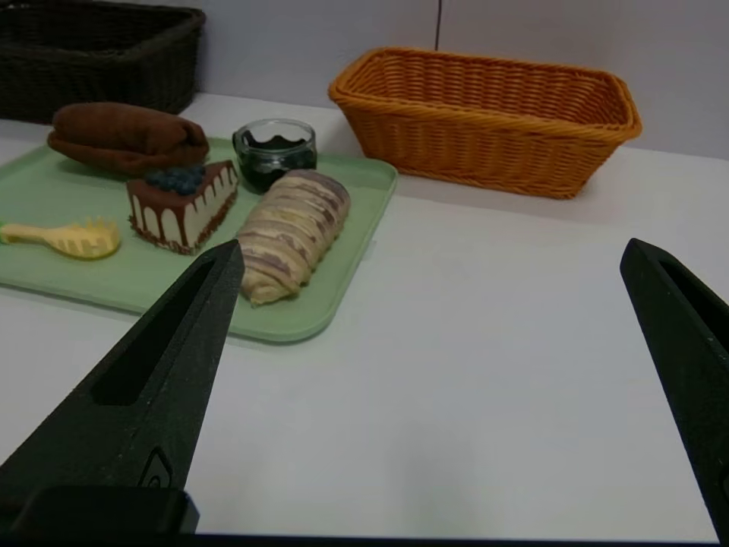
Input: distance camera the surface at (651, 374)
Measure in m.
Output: 0.316 meters
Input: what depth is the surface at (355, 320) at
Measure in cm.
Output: 35.5 centimeters
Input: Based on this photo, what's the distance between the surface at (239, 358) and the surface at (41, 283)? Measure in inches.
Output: 6.7 inches
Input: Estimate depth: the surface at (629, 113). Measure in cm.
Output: 44.4 centimeters
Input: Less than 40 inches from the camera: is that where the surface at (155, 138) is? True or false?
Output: True
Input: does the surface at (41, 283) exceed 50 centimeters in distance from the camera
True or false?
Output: False
